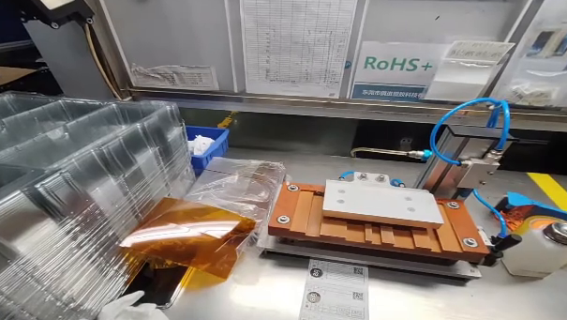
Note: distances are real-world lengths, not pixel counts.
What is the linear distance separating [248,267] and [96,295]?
20.4 centimetres

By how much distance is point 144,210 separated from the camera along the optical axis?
17.04 inches

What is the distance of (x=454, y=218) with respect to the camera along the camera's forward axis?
448 millimetres

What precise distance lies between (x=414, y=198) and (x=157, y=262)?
410 mm

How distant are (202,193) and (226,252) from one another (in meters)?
0.157

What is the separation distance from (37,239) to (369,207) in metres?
0.388

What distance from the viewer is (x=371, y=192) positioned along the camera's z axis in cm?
46.6

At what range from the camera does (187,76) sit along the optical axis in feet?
2.260

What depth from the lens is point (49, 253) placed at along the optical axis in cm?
27.3

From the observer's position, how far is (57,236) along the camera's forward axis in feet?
0.925

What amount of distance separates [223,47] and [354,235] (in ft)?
1.793

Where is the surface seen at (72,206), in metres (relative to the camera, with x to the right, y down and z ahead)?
(-0.217, 0.063, 0.298)

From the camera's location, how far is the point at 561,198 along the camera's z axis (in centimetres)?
65.1

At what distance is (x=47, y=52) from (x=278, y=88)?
56.0 centimetres

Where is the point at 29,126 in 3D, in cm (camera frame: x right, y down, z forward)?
(-40.1, -6.9, 47.0)

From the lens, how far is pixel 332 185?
19.00 inches

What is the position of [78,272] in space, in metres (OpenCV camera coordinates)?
(-0.227, 0.165, 0.312)

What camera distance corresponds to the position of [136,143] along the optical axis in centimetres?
41.3
